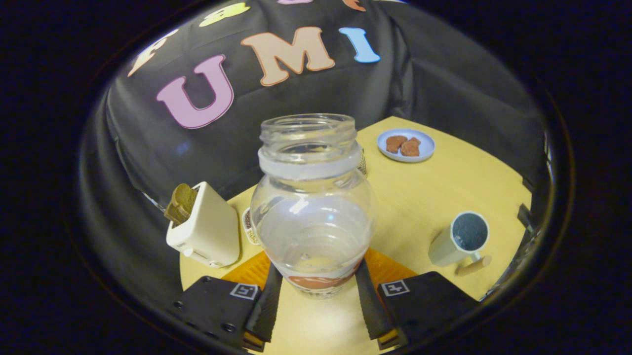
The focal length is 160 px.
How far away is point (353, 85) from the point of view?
58.8cm

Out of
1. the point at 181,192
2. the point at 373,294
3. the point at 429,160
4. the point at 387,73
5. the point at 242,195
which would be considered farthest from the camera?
the point at 387,73

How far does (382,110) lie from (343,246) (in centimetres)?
85.4

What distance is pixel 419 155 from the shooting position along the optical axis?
432 millimetres

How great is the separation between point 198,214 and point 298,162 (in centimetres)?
30.0

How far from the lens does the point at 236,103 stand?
0.45 meters

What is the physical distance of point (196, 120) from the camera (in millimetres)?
410

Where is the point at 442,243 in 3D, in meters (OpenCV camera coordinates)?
(0.191, 0.107, 0.183)

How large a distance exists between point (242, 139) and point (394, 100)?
785 mm

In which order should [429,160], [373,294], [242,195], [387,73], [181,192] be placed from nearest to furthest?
[373,294] < [181,192] < [429,160] < [242,195] < [387,73]

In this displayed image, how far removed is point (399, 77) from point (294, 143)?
3.175ft

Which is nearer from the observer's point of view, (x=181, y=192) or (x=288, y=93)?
(x=181, y=192)

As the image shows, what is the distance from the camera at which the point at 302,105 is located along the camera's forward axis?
56.3cm

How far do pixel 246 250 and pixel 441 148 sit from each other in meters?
0.71

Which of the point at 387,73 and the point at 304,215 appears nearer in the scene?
the point at 304,215

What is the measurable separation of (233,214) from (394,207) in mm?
419

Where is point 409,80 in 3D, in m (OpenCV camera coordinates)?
(0.518, -0.694, 0.642)

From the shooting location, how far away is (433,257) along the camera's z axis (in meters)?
0.21

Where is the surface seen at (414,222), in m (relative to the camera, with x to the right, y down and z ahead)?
(0.200, 0.095, 0.294)

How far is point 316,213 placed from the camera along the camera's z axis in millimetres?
71

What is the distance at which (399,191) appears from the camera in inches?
14.67

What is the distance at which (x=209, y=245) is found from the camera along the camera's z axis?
0.24m

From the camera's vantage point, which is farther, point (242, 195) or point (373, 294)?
point (242, 195)
